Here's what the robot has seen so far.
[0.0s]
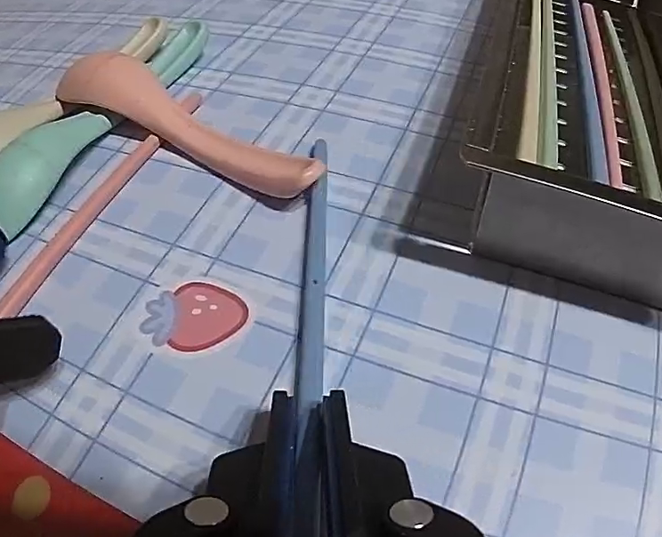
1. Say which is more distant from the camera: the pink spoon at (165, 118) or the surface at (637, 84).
surface at (637, 84)
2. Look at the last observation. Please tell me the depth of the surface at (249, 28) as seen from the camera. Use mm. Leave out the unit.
270
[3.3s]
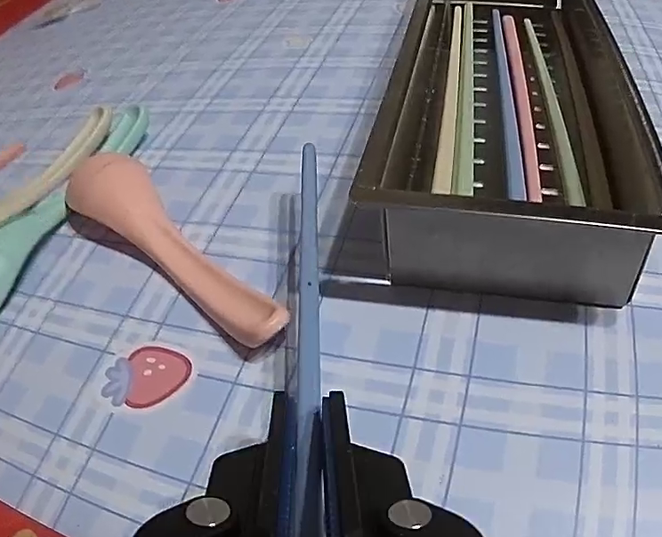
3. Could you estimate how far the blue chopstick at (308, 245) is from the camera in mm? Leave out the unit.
167
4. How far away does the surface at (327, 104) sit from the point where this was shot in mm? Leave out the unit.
269
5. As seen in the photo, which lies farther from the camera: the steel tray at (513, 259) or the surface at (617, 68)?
surface at (617, 68)
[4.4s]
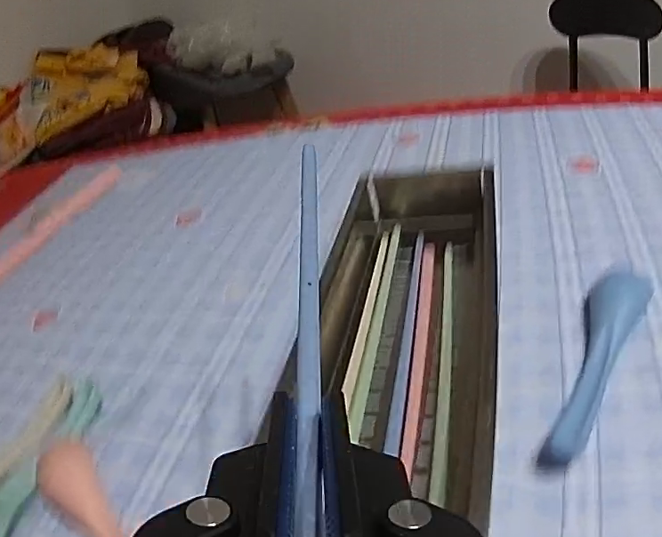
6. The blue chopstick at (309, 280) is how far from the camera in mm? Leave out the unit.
159
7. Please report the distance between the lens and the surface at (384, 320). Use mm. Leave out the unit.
320
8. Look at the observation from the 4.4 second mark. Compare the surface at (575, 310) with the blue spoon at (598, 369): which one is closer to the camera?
blue spoon at (598, 369)
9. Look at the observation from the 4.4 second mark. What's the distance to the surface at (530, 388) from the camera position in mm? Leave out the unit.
255
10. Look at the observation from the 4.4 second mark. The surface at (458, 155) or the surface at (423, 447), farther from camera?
surface at (458, 155)
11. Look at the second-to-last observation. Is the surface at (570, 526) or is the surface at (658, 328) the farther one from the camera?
surface at (658, 328)
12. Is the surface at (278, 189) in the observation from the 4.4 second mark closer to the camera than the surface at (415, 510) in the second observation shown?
No
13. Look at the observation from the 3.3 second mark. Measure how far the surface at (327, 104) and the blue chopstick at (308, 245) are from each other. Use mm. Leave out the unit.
127
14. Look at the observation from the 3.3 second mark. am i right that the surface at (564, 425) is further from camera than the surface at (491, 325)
No
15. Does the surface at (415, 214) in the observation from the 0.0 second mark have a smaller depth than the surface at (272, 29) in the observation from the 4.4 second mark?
Yes
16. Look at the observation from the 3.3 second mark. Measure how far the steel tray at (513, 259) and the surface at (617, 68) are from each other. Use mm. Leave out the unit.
106
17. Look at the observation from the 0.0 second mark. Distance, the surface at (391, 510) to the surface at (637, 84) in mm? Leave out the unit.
254
